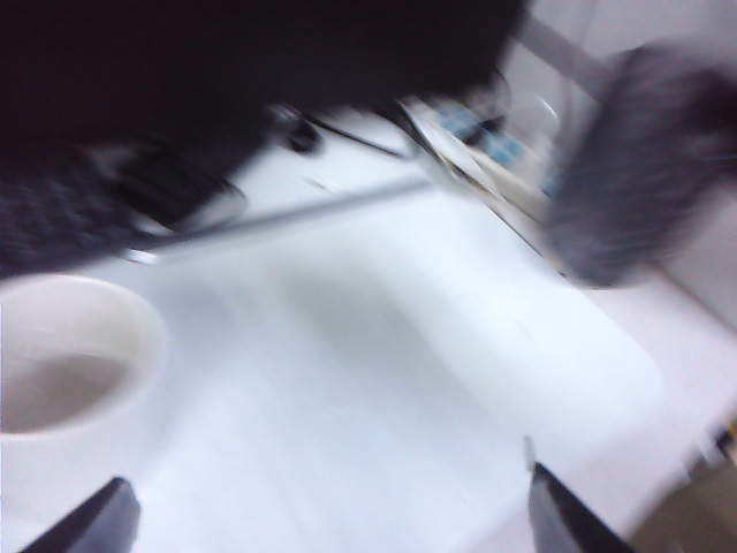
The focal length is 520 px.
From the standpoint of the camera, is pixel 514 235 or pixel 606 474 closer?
pixel 606 474

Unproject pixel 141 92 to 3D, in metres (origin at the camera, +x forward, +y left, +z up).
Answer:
(0.365, 0.165, 0.129)

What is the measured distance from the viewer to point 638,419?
445 mm

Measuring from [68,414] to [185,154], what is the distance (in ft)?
0.822

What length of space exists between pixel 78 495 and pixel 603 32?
0.730 m

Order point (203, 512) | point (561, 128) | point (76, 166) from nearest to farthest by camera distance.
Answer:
point (203, 512), point (76, 166), point (561, 128)

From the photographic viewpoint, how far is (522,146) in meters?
0.743

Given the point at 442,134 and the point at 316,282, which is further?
the point at 442,134

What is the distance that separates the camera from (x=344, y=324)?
432 millimetres

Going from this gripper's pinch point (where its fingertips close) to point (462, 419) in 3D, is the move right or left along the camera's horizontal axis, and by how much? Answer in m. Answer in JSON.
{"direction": "right", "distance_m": 0.073}

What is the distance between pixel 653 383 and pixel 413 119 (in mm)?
405

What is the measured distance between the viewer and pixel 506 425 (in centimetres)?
40.6

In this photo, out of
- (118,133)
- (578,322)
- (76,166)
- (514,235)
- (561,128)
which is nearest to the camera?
(118,133)

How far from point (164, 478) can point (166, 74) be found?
26.7 cm

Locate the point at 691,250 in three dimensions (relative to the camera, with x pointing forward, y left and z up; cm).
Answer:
(65.9, -39.2, 3.4)

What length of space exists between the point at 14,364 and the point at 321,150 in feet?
1.294

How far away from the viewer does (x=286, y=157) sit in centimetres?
56.1

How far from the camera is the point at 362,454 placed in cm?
35.9

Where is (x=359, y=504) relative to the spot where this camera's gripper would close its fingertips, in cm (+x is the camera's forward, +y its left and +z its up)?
(24.2, 0.3, -10.7)

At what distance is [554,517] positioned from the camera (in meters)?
0.081

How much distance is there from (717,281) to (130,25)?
0.673 metres

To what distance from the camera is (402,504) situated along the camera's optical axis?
1.128 ft

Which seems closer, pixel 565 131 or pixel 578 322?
pixel 578 322

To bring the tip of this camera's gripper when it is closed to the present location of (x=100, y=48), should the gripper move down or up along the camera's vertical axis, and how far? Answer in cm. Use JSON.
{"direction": "up", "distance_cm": 18.1}

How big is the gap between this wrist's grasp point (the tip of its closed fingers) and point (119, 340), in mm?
213

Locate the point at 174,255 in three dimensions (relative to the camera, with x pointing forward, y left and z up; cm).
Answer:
(43.0, 16.7, 1.9)

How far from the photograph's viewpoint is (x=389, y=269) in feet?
1.605
